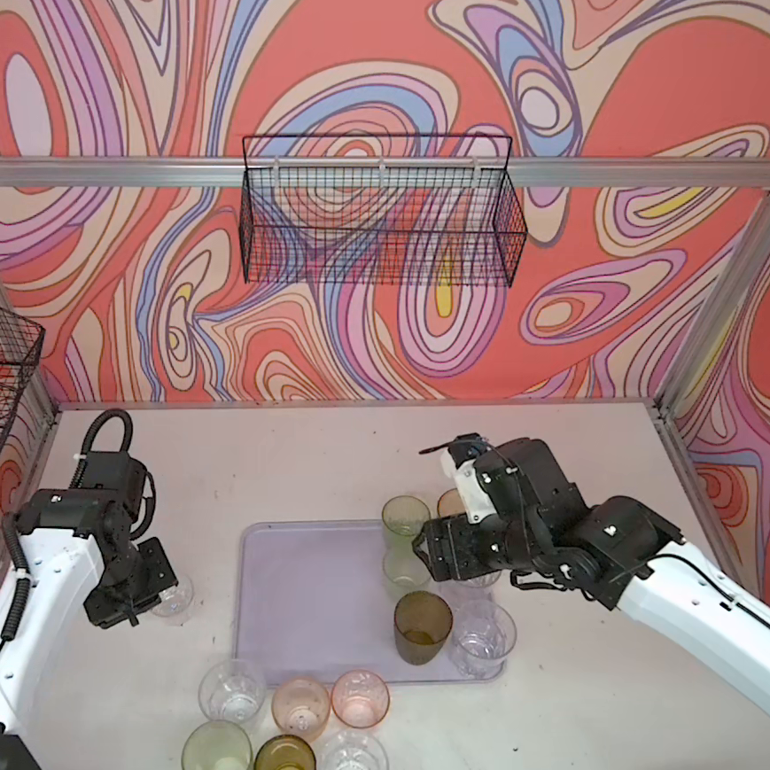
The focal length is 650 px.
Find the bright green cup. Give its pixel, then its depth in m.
(405, 514), 0.980 m
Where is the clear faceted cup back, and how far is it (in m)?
(486, 637), 0.920 m
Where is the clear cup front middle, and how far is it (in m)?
(355, 766), 0.824 m
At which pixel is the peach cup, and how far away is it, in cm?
(301, 705), 86.2 cm
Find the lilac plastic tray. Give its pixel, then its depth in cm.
(311, 598), 96.3 cm
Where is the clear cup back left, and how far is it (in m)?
(235, 688), 0.869 m
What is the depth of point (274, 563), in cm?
101.3
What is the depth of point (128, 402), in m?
1.270
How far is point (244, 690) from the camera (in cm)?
87.3
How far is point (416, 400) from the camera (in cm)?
127.1
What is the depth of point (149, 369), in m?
1.210
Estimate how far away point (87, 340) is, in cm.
115.2
